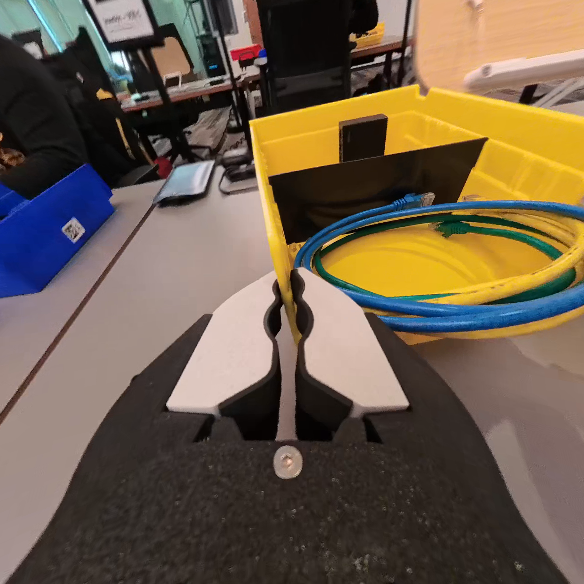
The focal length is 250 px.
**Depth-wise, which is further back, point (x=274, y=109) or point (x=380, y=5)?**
point (x=380, y=5)

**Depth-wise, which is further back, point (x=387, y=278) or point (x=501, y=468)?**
point (x=387, y=278)

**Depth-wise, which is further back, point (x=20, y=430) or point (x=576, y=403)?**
point (x=20, y=430)

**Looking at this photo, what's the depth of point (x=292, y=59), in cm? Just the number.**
138.5

